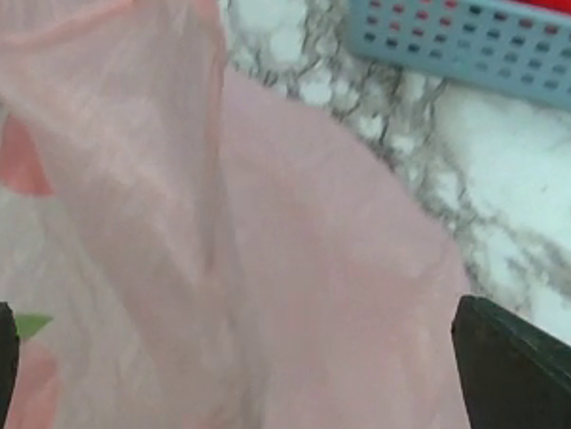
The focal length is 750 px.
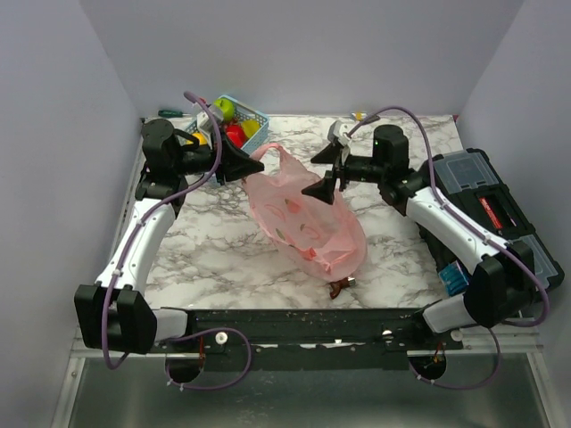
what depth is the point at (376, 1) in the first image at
~457 mm
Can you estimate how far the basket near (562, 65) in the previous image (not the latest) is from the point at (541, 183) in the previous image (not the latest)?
~72 mm
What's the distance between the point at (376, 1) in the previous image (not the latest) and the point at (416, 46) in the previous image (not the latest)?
~44 mm
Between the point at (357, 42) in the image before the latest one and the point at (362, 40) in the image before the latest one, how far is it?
~6 mm
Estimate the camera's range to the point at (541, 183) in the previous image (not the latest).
~467 mm
